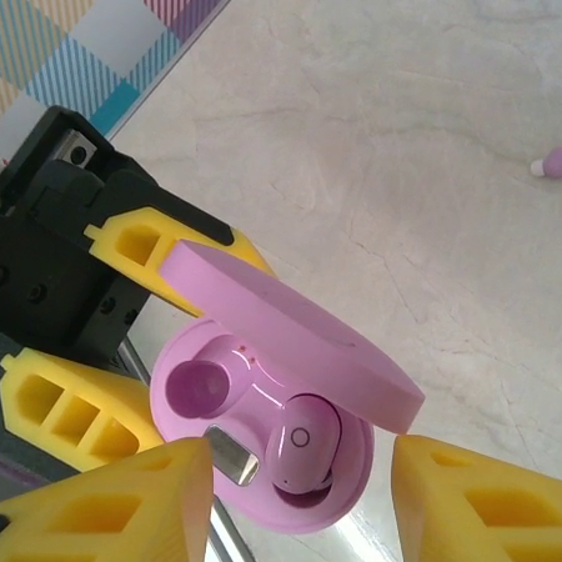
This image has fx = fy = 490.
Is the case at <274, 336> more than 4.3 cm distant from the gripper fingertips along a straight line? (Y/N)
N
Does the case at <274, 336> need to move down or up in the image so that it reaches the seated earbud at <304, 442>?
Down
